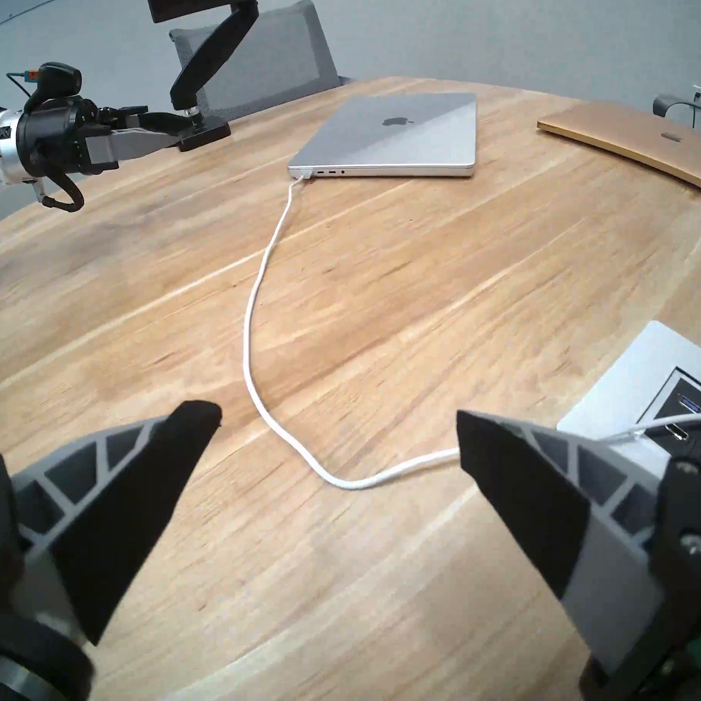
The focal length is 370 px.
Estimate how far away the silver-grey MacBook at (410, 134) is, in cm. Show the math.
Real span ~ 21.6 cm
Edges: (313, 136), (475, 134)
Span in the image = sqrt((475 - 313)**2 + (136 - 134)**2) = 162 px
Depth = focal length * real span / span in the image = 370 * 21.6 / 162 = 49.3 cm
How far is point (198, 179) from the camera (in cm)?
51.2
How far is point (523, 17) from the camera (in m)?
1.94
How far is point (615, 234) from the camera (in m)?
0.29
